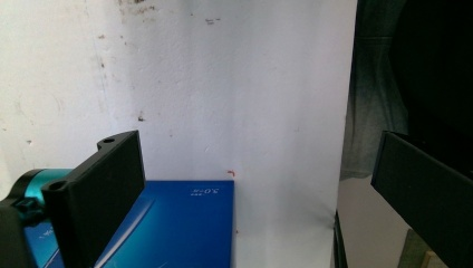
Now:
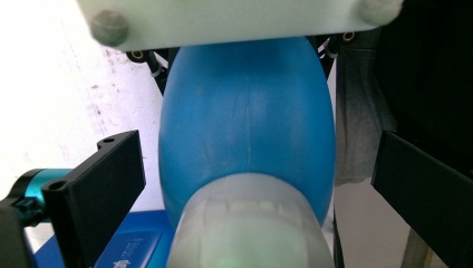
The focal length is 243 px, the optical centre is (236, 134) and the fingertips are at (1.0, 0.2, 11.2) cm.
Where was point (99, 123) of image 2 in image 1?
[102, 77]
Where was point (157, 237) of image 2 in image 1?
[151, 202]
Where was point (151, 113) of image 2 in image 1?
[157, 71]
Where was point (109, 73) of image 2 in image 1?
[119, 23]
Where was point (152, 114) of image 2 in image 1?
[158, 73]
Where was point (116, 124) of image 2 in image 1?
[119, 80]
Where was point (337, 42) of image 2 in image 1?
out of view
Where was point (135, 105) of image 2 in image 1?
[142, 61]
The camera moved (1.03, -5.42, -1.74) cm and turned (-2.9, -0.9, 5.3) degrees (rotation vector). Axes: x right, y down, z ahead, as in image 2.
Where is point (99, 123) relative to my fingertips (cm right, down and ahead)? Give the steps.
Same point in image 1: (102, 77)
Lens distortion: small
Without the rotation = (102, 77) rotated by (2.9, 0.9, -5.3) degrees = (100, 77)
Shift in y = 77 - 123 = -46 px
Pixels from centre = 77 - 134 = -57 px
Depth = (focal length × move down - pixels from centre × move ahead) / shift = (243 × (-5.42) - (-57) × (-1.74)) / (-46) = (-1317.06 - 99.18) / (-46) = -1416.24 / (-46) = 30.8 cm
Right of the camera = (x - centre x) × depth / focal length = (99 - 236) × 30.8 / 243 = -17.4 cm
Down from the camera = (y - centre y) × depth / focal length = (123 - 134) × 30.8 / 243 = -1.4 cm
From the fingertips = (right, down, depth) - fingertips = (-17.4, -1.4, 30.8) - (1.0, 0.2, 11.2) = (-18.4, -1.6, 19.6) cm
Between the fingers? no
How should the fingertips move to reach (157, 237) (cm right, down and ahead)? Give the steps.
Same point in image 1: (151, 202)
Lens distortion: small
Without the rotation = (151, 202) rotated by (2.9, 0.9, -5.3) degrees = (162, 196)
Shift in y = 196 - 237 = -41 px
Pixels from centre = 196 - 134 = 62 px
Depth = (focal length × move down - pixels from centre × move ahead) / shift = (243 × (-5.42) - 62 × (-1.74)) / (-41) = (-1317.06 - (-107.88)) / (-41) = -1209.18 / (-41) = 29.5 cm
Right of the camera = (x - centre x) × depth / focal length = (157 - 236) × 29.5 / 243 = -9.6 cm
Down from the camera = (y - centre y) × depth / focal length = (237 - 134) × 29.5 / 243 = 12.5 cm
From the fingertips = (right, down, depth) - fingertips = (-9.6, 12.5, 29.5) - (1.0, 0.2, 11.2) = (-10.6, 12.3, 18.3) cm
Between the fingers? no
